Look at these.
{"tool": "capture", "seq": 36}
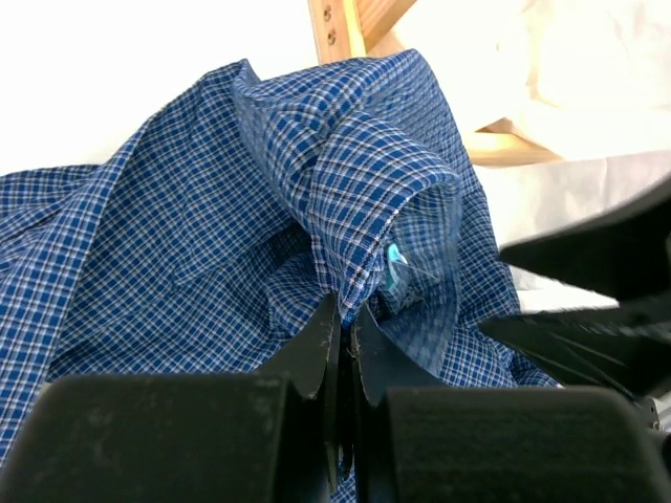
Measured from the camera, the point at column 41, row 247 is 19.7 cm away.
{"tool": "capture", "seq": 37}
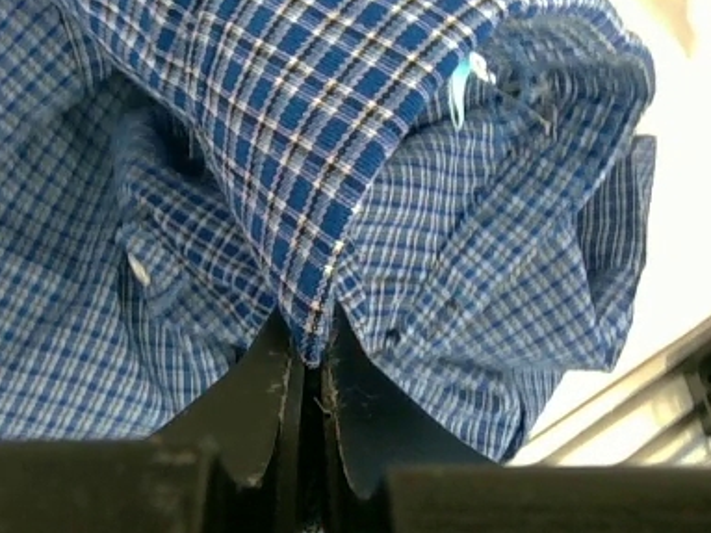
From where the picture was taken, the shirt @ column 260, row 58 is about 12.4 cm away.
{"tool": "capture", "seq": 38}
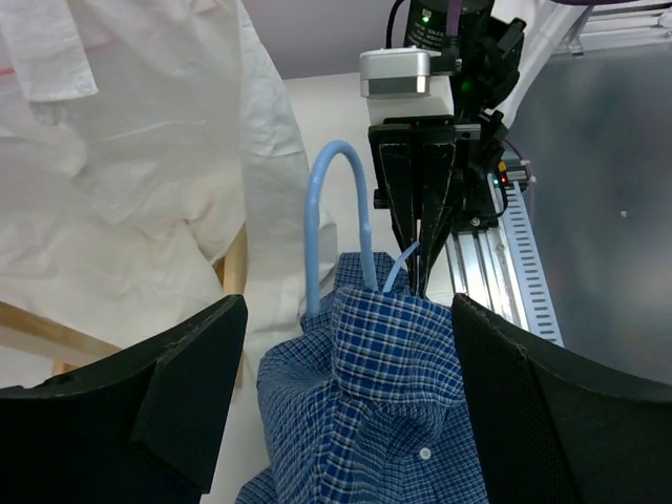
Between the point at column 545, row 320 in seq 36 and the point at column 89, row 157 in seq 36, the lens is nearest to the point at column 545, row 320 in seq 36.
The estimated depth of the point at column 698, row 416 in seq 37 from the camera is 45.9 cm.
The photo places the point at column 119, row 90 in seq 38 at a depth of 37.0 cm.
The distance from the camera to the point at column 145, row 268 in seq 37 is 25.3 cm.
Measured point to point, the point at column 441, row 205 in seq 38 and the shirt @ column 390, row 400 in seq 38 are 16.3 cm apart.
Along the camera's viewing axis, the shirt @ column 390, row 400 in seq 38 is 18.3 cm out.
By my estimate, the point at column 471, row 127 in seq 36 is 38.0 cm from the camera.
